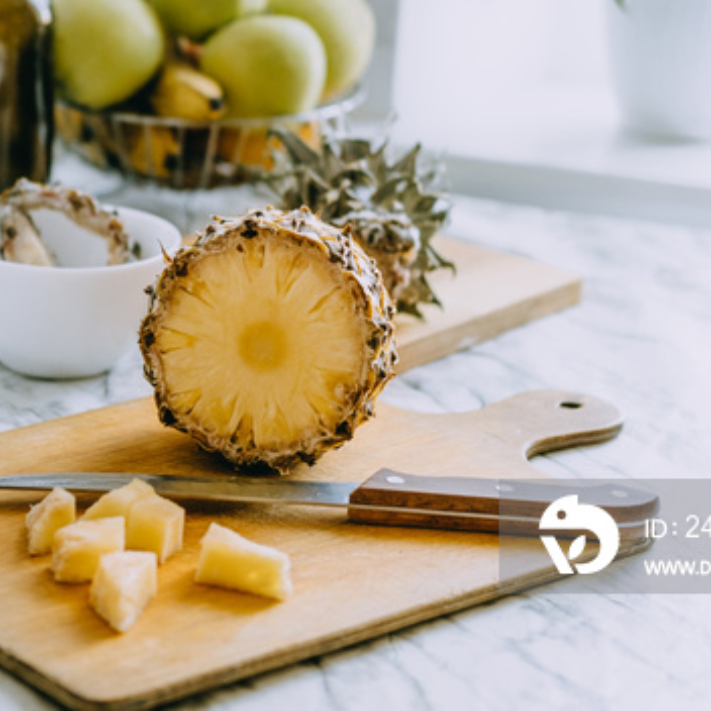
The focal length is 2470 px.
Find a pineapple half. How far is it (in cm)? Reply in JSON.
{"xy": [269, 338], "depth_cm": 122.2}
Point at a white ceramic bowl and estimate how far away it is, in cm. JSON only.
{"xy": [57, 297], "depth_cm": 132.9}
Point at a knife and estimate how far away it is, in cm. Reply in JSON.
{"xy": [376, 499], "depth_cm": 119.4}
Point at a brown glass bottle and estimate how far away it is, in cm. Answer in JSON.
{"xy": [1, 15], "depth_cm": 149.7}
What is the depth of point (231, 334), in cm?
122.5
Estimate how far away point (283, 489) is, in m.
1.208
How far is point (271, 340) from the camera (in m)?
1.222
